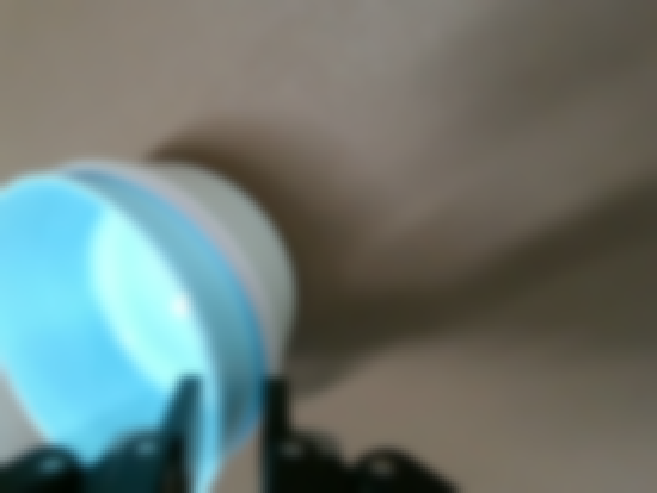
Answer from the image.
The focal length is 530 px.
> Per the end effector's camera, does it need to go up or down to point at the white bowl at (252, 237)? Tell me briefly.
Up, toward the white bowl at (252, 237).
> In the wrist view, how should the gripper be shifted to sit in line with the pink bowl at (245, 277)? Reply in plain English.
0.4 cm to the right and 4.1 cm up in the gripper's own frame.
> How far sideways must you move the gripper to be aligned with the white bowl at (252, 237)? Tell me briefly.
Maybe 0.5 cm to the right.
